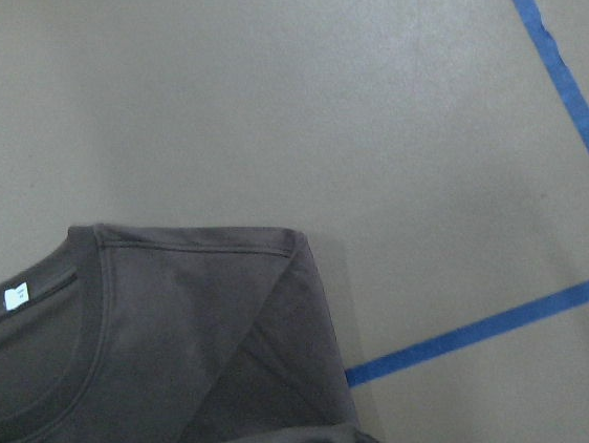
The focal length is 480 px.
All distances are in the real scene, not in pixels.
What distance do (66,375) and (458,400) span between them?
22.4 centimetres

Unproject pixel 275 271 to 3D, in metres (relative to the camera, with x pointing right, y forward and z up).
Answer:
(-0.011, 0.276, -0.028)

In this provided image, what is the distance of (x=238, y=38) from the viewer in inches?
11.94

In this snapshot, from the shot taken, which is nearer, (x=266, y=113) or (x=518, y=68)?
(x=518, y=68)

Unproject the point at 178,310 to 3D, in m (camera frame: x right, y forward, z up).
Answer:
(-0.068, 0.286, -0.052)

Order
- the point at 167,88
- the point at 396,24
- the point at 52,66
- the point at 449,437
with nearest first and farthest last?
the point at 449,437
the point at 396,24
the point at 167,88
the point at 52,66

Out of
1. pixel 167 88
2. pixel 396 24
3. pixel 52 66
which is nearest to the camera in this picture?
pixel 396 24

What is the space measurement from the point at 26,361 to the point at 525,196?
30.4cm

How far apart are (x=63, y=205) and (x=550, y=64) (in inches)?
11.99

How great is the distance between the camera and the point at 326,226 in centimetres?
27.6

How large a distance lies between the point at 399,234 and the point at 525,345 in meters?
0.085

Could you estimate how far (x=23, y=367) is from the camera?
0.297m

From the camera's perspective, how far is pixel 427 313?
0.257m

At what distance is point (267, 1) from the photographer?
30.1 centimetres

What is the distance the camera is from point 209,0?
1.021 ft

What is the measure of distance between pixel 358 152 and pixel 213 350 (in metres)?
0.140

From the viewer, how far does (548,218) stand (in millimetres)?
247

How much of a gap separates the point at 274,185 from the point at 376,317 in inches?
3.79

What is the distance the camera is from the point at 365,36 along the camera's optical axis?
0.927ft

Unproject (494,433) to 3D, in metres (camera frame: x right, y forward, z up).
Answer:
(0.101, 0.243, -0.107)

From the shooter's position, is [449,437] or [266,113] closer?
[449,437]

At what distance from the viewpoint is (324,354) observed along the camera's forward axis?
0.868ft

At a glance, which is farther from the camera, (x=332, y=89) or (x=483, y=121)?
(x=332, y=89)
